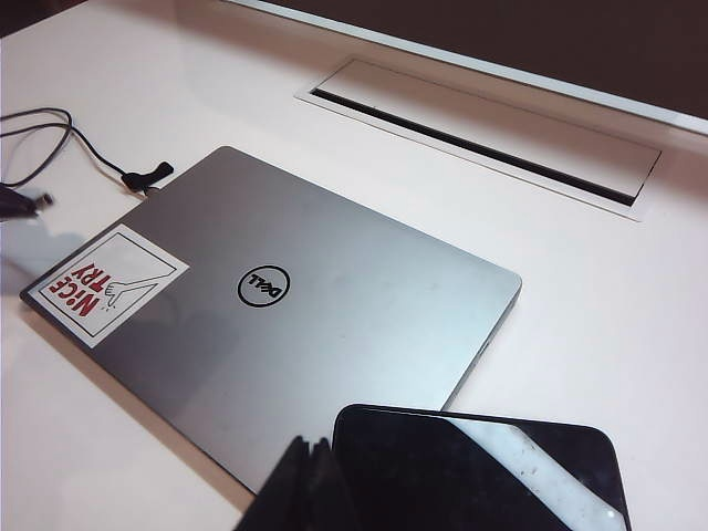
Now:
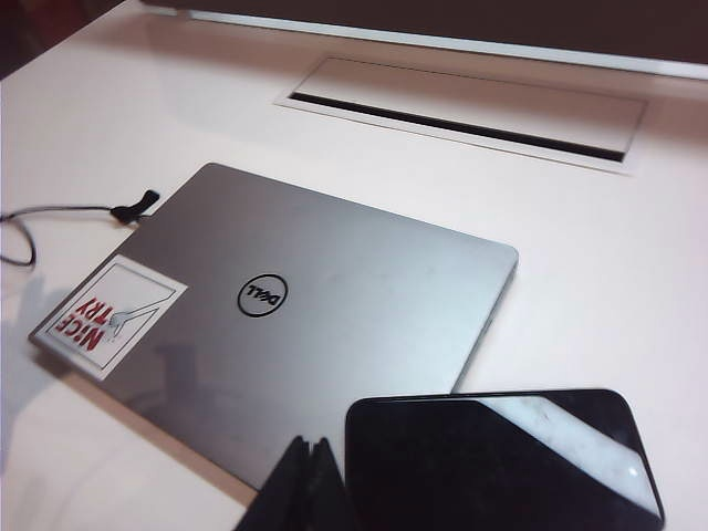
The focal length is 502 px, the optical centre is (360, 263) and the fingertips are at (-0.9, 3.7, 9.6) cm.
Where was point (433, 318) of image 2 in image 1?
[431, 333]
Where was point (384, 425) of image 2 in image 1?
[373, 433]
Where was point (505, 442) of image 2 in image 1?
[487, 469]
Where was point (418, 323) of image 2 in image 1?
[416, 337]
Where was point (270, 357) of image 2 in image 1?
[265, 350]
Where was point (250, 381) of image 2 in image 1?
[243, 371]
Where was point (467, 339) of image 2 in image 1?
[462, 359]
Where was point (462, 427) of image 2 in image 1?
[449, 447]
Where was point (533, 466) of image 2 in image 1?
[512, 496]
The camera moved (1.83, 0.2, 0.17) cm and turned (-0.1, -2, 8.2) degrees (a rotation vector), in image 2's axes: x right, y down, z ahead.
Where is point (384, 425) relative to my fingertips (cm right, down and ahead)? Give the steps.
In image 1: (373, 433)
Lens distortion: small
Without the rotation = (373, 433) rotated by (0.1, 2, -8.2) degrees = (415, 428)
Parallax in x = 415 - 384 = 31 px
Pixels from centre = 415 - 360 = 55 px
Depth = (focal length * move right - pixels from centre * move ahead) / parallax = (502 * 1.83 - 55 * 0.17) / 31 = (918.66 - 9.35) / 31 = 909.31 / 31 = 29.3 cm
Right of the camera = (x - centre x) * depth / focal length = (384 - 360) * 29.3 / 502 = 1.4 cm
Down from the camera = (y - centre y) * depth / focal length = (425 - 263) * 29.3 / 502 = 9.5 cm
From the fingertips = (right, down, depth) - fingertips = (1.4, 9.5, 29.3) - (-0.9, 3.7, 9.6) = (2.3, 5.8, 19.7) cm
If I closed now, would that point be between the fingertips? no
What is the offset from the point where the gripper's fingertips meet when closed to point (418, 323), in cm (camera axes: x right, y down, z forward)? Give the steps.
In image 1: (416, 337)
Lens distortion: small
Without the rotation = (416, 337) rotated by (0.1, 2, -8.2) degrees = (444, 326)
Parallax in x = 444 - 418 = 26 px
Pixels from centre = 444 - 360 = 84 px
Depth = (focal length * move right - pixels from centre * move ahead) / parallax = (502 * 1.83 - 84 * 0.17) / 26 = (918.66 - 14.28) / 26 = 904.38 / 26 = 34.8 cm
Right of the camera = (x - centre x) * depth / focal length = (418 - 360) * 34.8 / 502 = 4.0 cm
Down from the camera = (y - centre y) * depth / focal length = (323 - 263) * 34.8 / 502 = 4.2 cm
From the fingertips = (right, down, depth) - fingertips = (4.0, 4.2, 34.8) - (-0.9, 3.7, 9.6) = (4.9, 0.5, 25.2) cm
If I closed now, would that point be between the fingertips? no
